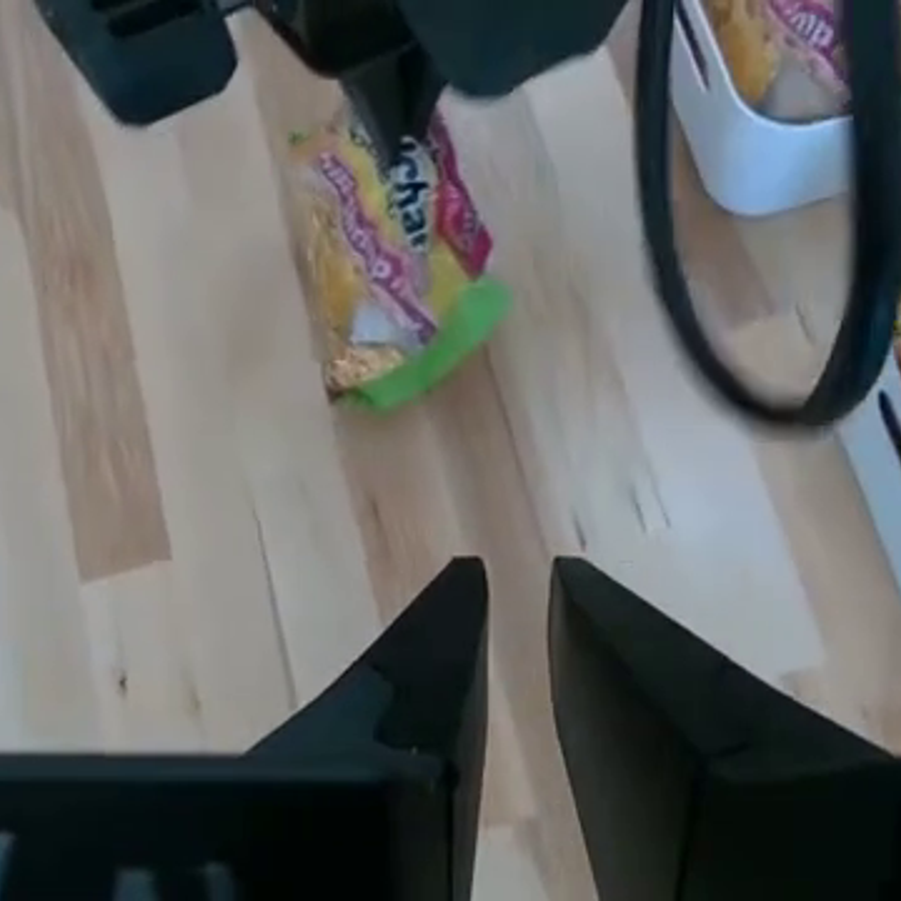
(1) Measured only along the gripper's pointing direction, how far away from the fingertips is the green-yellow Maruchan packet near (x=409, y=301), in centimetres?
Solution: 21
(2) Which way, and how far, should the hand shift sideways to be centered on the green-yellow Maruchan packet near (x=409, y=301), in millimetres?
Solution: left by 25
